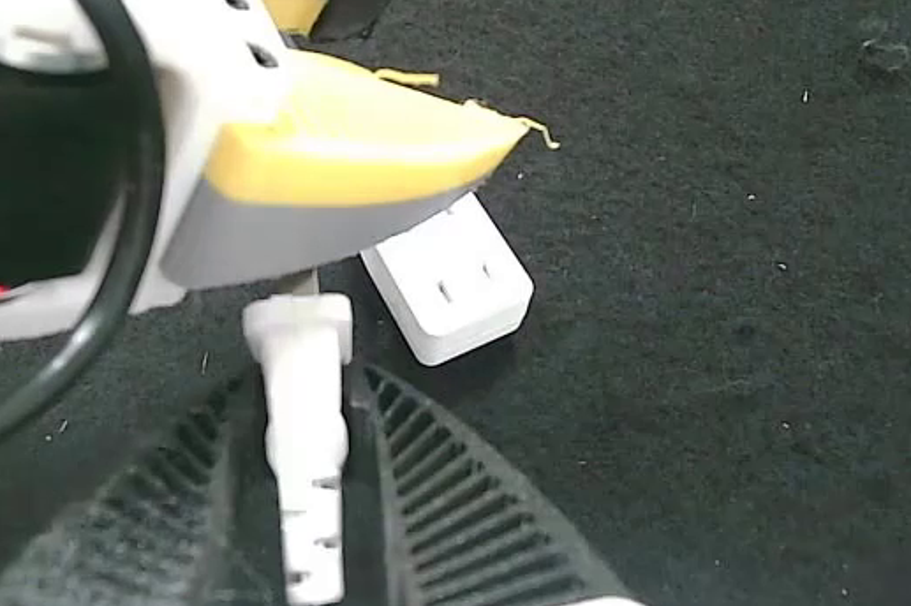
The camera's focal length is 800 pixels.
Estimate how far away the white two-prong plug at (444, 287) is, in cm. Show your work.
Actual span ≈ 3.3 cm
Edges: (393, 316), (512, 251)
Span in pixels = √((512 - 393)² + (316 - 251)²) = 136 px
Distance = focal length · actual span / span in pixels = 800 · 3.3 / 136 = 19.4 cm
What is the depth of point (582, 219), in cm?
22.3
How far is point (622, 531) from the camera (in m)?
0.187
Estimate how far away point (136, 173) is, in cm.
8.7
